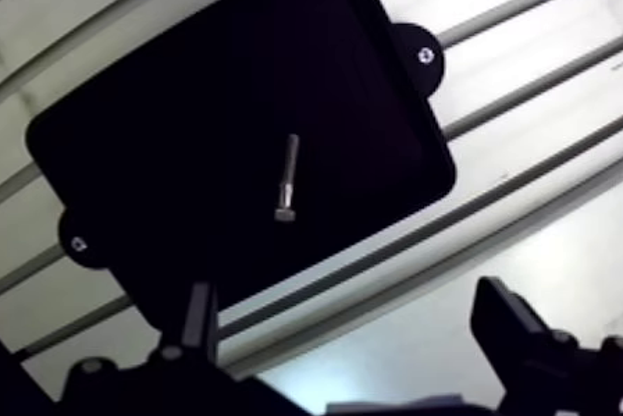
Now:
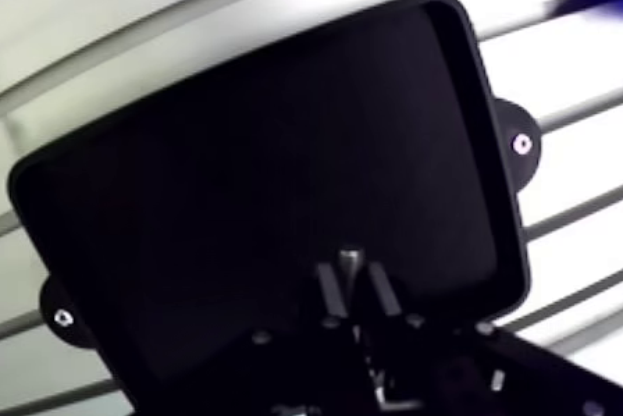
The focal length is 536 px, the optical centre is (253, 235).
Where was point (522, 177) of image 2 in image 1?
[429, 84]
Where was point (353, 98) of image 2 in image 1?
[279, 38]
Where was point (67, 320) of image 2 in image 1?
[82, 246]
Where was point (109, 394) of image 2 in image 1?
[124, 310]
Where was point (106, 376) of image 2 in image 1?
[120, 293]
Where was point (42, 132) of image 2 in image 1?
[49, 97]
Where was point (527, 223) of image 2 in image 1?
[443, 123]
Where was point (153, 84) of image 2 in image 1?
[129, 49]
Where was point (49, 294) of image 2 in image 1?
[66, 225]
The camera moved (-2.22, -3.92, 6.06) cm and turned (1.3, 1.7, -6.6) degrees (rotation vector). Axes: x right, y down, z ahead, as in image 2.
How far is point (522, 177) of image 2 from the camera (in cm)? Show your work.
Match in image 1: (429, 84)
Lens distortion: too large to triangulate
Depth ≈ 21.2 cm
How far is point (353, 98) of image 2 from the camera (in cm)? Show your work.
Match in image 1: (279, 38)
Lens distortion: too large to triangulate
Depth ≈ 19.9 cm
